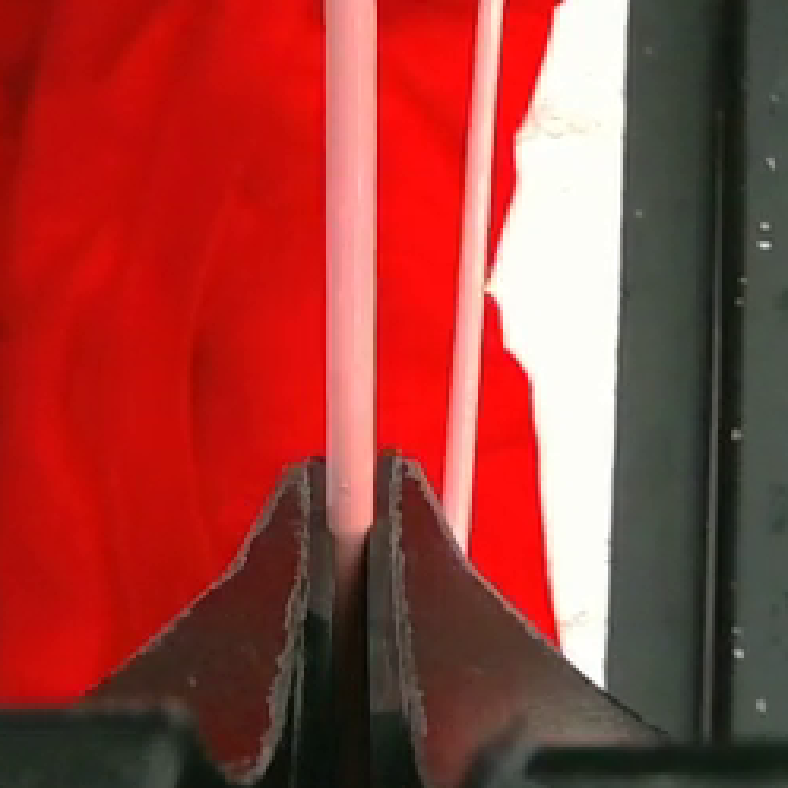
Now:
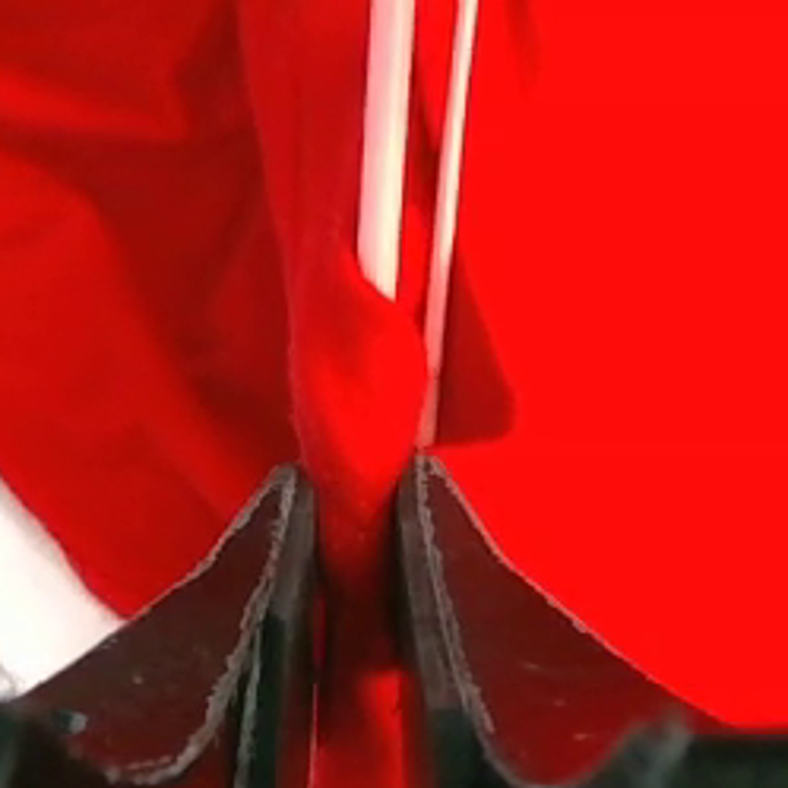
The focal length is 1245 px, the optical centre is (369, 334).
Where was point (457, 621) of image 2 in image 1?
on the gripper
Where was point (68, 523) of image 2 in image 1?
out of view
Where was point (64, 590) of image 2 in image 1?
out of view
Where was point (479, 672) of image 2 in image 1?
on the gripper
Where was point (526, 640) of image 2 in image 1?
on the gripper
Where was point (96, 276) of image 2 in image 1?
out of view
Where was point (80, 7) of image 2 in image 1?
out of view
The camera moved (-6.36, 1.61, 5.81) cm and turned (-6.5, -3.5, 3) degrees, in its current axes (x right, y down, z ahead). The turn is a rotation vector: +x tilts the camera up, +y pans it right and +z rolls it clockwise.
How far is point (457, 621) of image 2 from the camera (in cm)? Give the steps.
In image 1: it moves with the camera, so can't triangulate
Depth ≈ 9.4 cm
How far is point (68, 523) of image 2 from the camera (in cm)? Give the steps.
In image 1: out of view, so can't triangulate
Depth ≈ 27.1 cm
